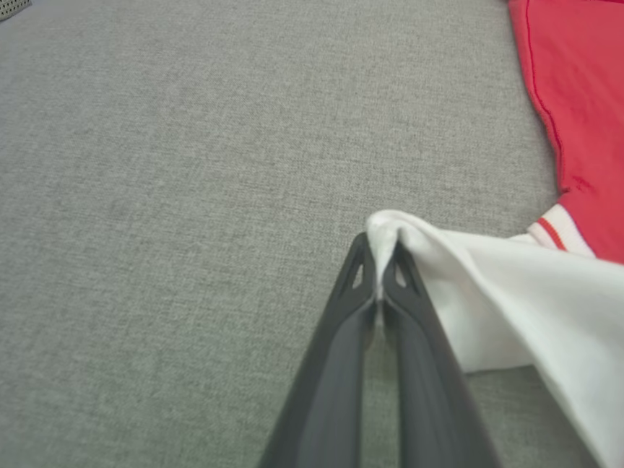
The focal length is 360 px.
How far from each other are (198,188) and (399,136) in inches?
3.60

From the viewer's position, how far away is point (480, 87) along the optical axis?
0.176m

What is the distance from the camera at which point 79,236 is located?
14.4 centimetres

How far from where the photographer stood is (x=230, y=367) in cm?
11.6

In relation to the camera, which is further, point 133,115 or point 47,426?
point 133,115

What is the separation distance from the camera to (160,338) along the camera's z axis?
123mm

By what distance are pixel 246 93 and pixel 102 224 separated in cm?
9.0

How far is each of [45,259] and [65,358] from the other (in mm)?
40

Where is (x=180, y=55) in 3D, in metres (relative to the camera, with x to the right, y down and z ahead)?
(-0.074, -0.101, 0.204)

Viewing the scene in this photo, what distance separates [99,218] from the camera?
14.7 cm

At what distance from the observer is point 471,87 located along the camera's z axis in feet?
0.579

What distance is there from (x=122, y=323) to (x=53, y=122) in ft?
0.378

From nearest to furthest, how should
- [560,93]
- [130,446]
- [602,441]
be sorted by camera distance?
[602,441] < [130,446] < [560,93]

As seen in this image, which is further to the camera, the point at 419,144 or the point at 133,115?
the point at 133,115

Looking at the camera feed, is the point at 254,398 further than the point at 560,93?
No

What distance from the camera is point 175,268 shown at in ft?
0.440

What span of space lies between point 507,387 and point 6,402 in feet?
0.511

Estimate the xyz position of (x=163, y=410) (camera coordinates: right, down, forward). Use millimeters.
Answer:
(-44, 53, 113)

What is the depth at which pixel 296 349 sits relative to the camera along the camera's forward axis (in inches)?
4.61

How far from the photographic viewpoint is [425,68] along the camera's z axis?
0.187m

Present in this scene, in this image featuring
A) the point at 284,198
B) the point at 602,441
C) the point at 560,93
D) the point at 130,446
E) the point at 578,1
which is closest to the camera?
the point at 602,441

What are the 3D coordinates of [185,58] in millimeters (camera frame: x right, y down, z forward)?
(-70, -98, 202)
